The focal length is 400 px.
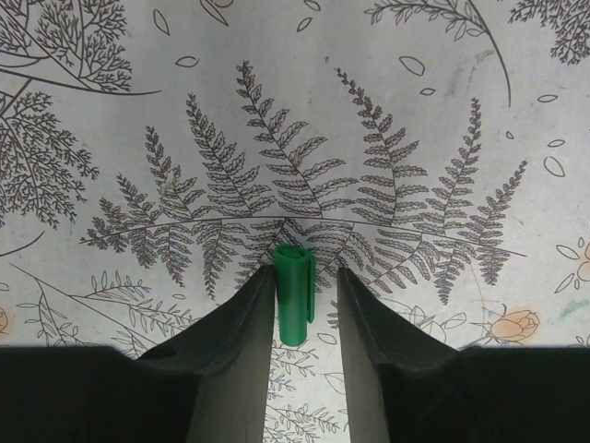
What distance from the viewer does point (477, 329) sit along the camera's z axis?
0.158 meters

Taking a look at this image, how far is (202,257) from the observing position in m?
0.150

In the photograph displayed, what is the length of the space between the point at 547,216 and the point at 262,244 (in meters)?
0.102

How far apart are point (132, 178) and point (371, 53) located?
0.088 metres

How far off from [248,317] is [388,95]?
0.077 metres

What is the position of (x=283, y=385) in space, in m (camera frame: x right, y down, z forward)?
(-0.005, 0.074, 0.178)

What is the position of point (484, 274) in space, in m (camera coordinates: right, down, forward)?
(0.072, 0.020, 0.146)

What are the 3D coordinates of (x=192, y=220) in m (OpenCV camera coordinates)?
(-0.036, 0.000, 0.143)

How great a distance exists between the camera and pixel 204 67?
0.120 m

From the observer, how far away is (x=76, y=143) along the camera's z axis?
0.133m

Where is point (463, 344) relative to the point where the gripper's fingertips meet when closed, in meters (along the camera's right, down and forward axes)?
(0.066, 0.031, 0.013)

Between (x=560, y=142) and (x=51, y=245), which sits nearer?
(x=560, y=142)

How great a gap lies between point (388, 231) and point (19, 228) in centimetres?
13.4

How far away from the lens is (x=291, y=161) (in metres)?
0.131

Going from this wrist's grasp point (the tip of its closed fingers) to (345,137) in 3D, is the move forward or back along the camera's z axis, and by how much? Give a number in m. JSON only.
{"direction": "back", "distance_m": 0.022}

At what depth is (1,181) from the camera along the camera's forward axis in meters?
0.141

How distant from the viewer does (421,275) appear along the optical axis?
0.148 meters

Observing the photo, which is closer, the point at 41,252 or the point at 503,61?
the point at 503,61

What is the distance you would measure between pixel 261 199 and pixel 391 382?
97mm

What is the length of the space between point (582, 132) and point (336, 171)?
7.9cm

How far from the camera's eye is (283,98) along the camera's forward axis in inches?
4.82

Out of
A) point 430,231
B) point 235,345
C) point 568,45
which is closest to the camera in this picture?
point 235,345

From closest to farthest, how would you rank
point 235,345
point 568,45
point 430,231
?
1. point 235,345
2. point 568,45
3. point 430,231

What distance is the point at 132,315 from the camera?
0.538 feet

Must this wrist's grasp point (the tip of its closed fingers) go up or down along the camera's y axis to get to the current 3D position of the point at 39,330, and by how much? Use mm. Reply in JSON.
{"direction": "down", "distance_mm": 26}

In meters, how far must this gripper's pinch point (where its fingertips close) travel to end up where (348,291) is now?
0.036

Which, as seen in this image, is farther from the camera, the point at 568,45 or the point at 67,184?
the point at 67,184
